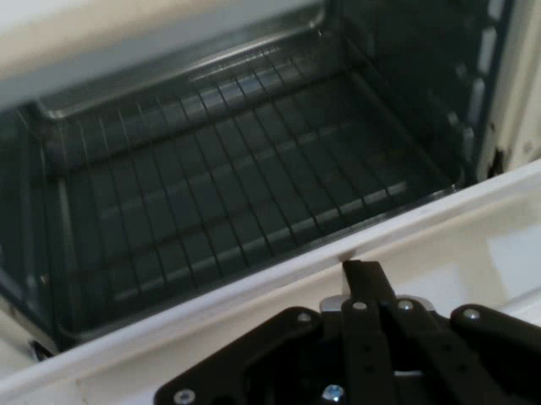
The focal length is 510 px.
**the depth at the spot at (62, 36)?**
20.7 cm

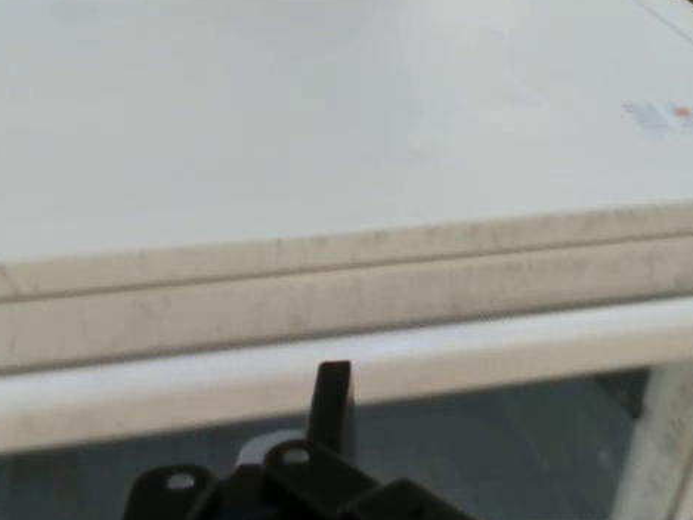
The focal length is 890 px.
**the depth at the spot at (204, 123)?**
40.3 cm

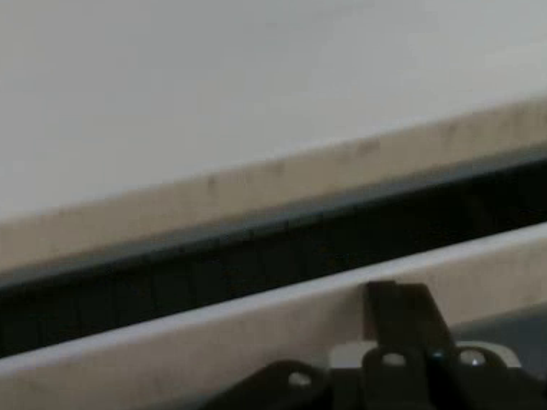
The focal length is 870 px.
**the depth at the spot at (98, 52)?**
23.1 cm

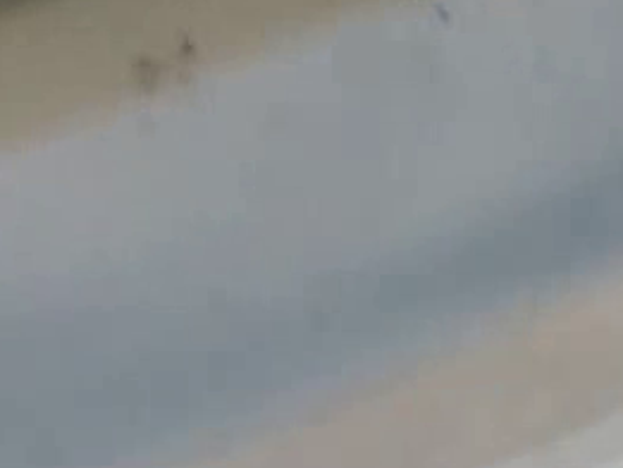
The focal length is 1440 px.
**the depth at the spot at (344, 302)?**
36.7 cm

